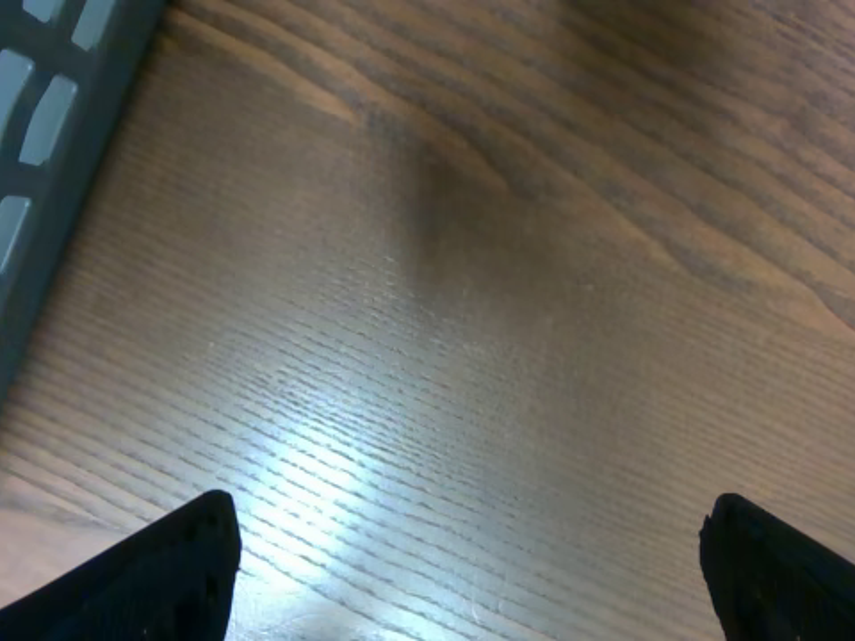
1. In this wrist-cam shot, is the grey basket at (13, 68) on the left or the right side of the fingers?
Left.
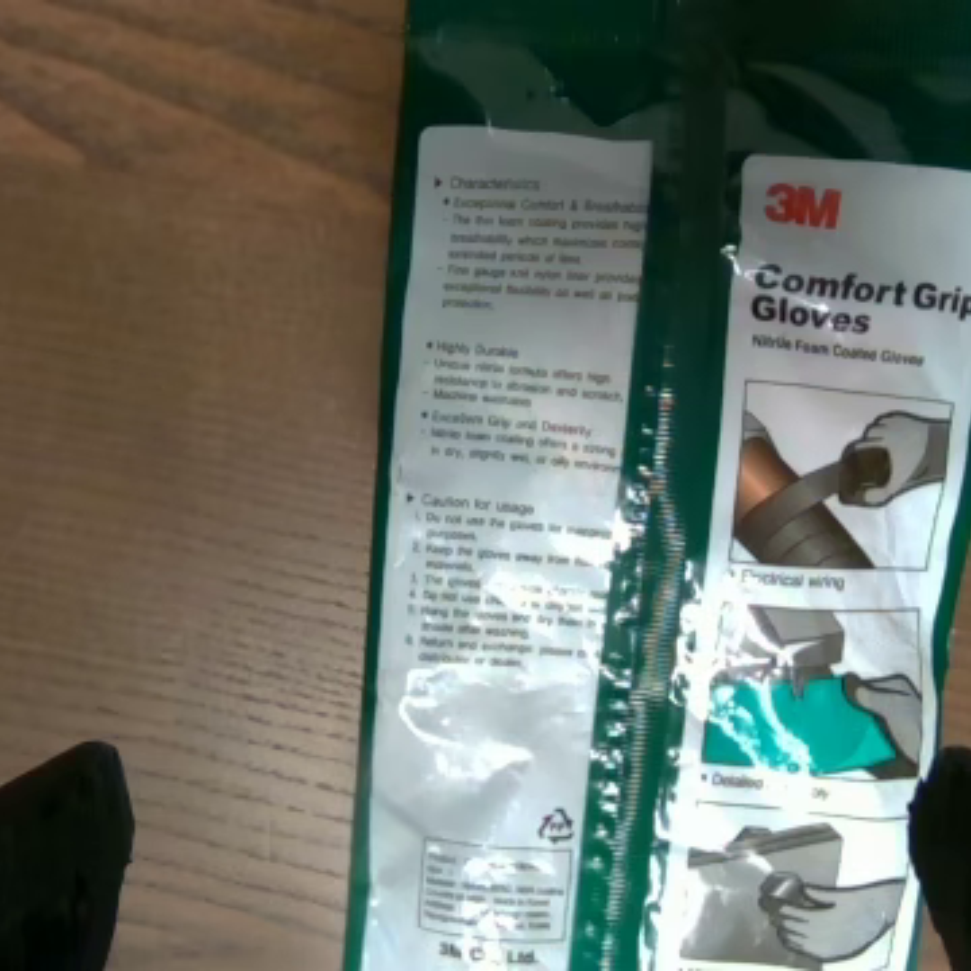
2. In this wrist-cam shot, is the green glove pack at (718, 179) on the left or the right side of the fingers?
Right.
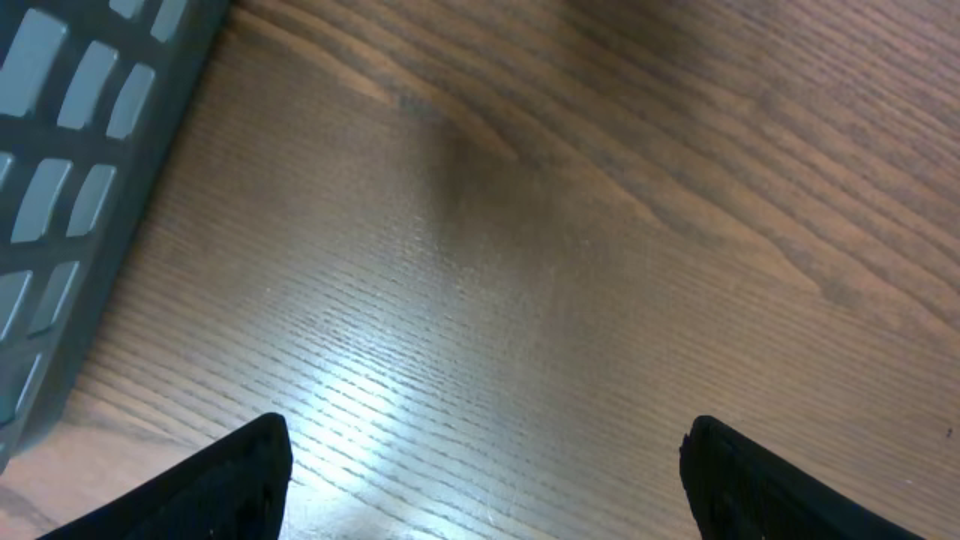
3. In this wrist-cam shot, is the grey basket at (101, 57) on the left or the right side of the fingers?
Left.
